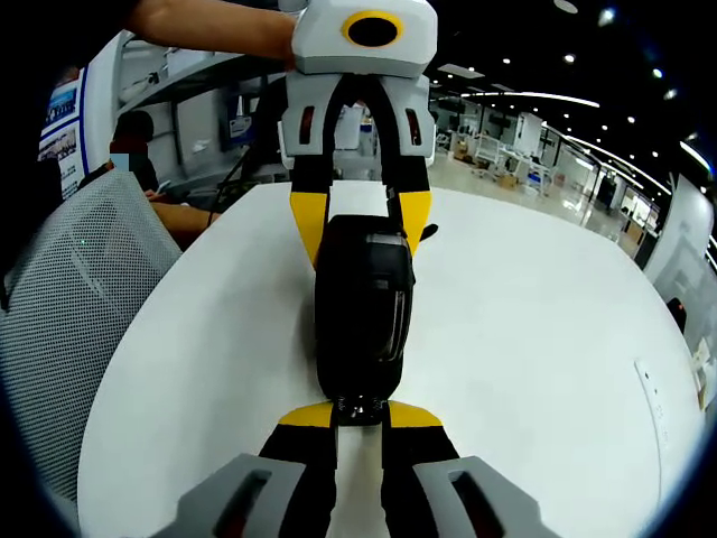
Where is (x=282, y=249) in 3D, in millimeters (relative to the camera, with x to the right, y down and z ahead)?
(-88, -42, 252)

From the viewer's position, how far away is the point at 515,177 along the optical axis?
330.5cm

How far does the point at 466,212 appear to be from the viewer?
1.213ft

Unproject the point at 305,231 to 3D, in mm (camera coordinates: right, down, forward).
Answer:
(-32, -32, 130)

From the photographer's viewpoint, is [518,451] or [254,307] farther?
[254,307]

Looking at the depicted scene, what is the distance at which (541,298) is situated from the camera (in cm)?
21.1

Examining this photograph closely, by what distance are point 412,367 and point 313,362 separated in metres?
0.07

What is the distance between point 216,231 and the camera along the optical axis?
28.6 cm

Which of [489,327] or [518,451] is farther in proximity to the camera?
[489,327]

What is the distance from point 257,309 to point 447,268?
0.621ft

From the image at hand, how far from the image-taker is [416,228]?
0.453 ft

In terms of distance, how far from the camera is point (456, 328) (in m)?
0.18

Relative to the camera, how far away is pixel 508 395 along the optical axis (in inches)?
5.19

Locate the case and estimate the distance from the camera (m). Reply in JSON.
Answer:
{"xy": [362, 297], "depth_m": 0.099}

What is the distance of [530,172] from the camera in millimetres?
3280

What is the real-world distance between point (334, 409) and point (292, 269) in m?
0.16

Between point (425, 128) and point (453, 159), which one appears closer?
point (425, 128)

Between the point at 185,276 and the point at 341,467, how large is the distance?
0.789ft
